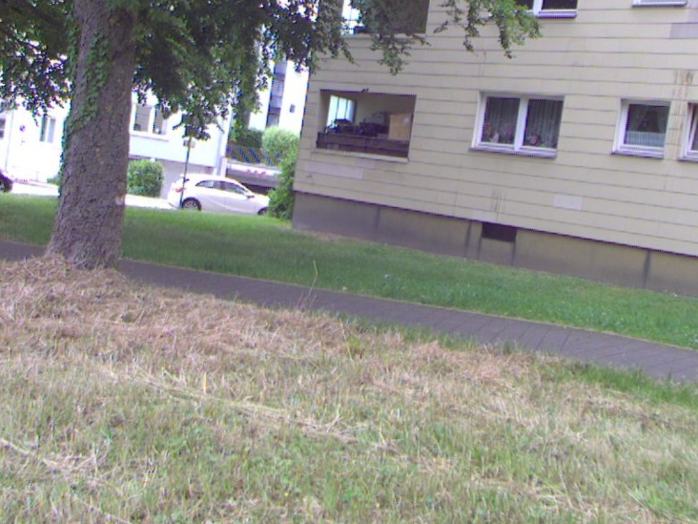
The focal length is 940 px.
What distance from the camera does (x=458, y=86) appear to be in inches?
777

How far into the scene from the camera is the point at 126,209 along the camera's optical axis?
8019 millimetres

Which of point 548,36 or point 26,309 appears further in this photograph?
point 548,36

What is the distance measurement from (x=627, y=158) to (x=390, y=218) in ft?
18.0

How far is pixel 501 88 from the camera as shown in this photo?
19.1 m

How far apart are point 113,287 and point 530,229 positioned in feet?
40.2

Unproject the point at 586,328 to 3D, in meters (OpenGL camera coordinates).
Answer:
(2.68, -0.72, -10.81)

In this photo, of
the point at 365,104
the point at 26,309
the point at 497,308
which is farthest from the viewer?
the point at 365,104

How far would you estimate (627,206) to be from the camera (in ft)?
56.8

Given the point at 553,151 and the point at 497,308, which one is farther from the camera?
the point at 553,151

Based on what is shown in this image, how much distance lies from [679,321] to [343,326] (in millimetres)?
6511

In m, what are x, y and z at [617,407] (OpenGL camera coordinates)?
(1.67, -0.86, -6.01)

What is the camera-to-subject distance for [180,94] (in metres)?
17.5

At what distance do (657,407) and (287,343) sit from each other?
2.62 metres

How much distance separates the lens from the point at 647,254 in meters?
17.1

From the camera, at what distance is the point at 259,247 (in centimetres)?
1650

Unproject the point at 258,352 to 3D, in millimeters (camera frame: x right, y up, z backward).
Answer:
(-581, -554, -6001)

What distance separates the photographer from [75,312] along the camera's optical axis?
6687 millimetres

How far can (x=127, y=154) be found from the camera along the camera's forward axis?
794cm

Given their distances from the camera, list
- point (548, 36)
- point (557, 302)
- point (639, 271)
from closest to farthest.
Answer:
point (557, 302), point (639, 271), point (548, 36)

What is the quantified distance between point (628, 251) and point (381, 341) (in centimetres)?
1093

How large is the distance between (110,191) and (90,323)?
6.11ft

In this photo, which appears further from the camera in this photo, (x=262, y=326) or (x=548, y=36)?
(x=548, y=36)
